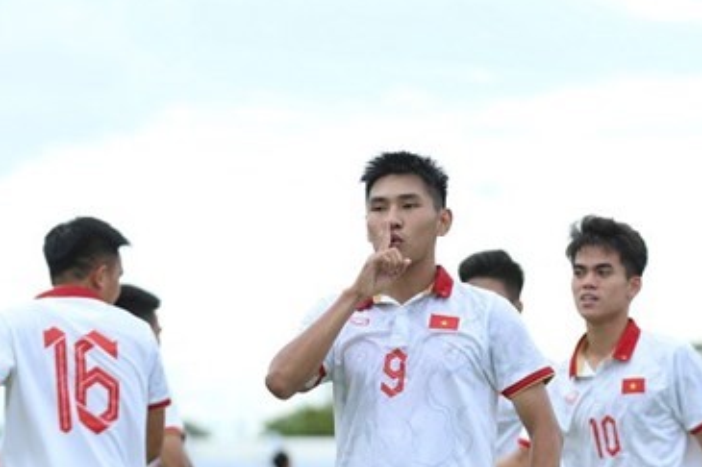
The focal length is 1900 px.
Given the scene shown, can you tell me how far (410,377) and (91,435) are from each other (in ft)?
5.45

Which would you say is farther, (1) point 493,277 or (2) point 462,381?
(1) point 493,277

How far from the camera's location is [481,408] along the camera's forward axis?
693cm

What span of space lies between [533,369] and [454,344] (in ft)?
1.03

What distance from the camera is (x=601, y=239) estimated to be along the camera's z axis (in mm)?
8895

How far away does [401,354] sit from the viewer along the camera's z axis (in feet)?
22.6

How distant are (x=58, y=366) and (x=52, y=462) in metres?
0.39

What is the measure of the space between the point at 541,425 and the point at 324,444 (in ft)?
183

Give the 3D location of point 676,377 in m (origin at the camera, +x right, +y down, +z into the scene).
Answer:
(1.51, 0.67, 8.73)

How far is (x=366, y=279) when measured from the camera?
653 centimetres

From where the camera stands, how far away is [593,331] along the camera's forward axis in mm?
9061

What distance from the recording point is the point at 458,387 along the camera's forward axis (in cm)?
687

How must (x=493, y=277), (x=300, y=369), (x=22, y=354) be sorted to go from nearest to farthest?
(x=300, y=369)
(x=22, y=354)
(x=493, y=277)

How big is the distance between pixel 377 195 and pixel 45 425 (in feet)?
6.19

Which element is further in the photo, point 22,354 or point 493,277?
point 493,277

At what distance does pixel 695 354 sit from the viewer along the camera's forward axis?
28.9ft

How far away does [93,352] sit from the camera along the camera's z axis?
7898mm

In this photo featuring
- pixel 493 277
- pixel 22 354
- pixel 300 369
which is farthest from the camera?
pixel 493 277

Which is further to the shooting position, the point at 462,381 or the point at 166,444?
the point at 166,444

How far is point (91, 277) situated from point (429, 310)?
1793mm

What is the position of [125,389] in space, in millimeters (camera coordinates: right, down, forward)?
(-942, 653, 7974)

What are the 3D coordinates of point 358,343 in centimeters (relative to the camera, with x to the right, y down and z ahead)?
(3, 40, 693)

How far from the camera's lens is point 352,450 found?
272 inches
